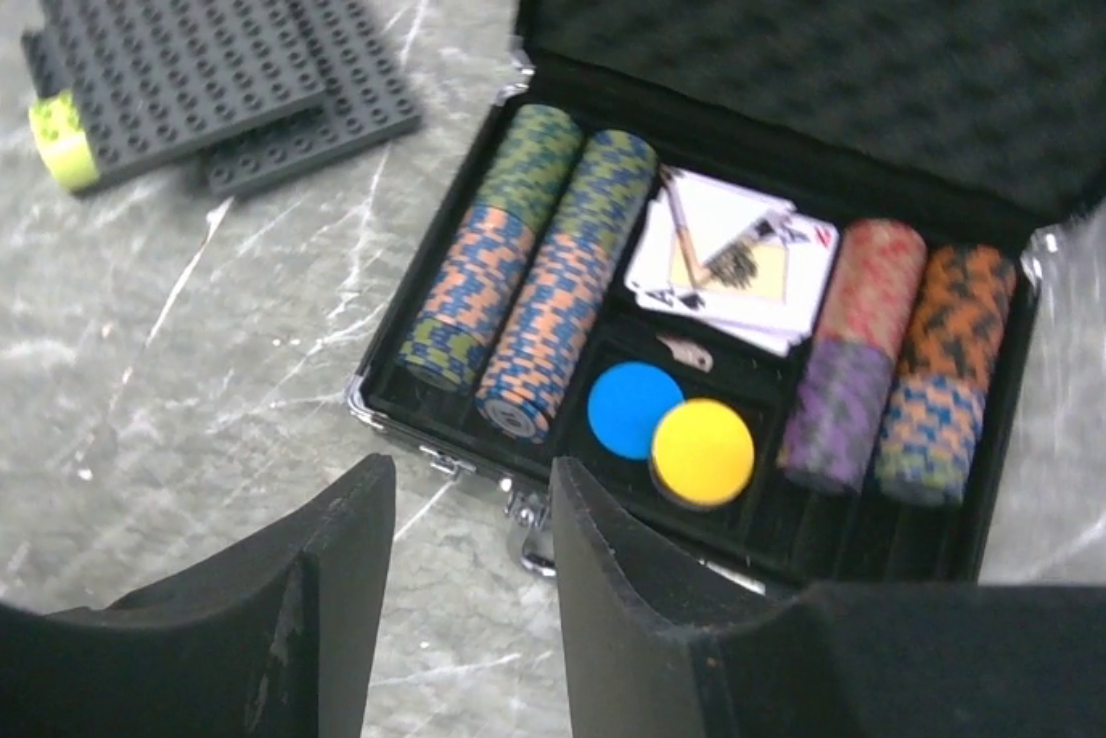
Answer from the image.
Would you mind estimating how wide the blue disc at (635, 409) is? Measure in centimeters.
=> Roughly 4 cm.
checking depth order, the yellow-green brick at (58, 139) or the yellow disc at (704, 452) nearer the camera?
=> The yellow disc.
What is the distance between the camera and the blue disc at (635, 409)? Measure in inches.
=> Roughly 14 in.
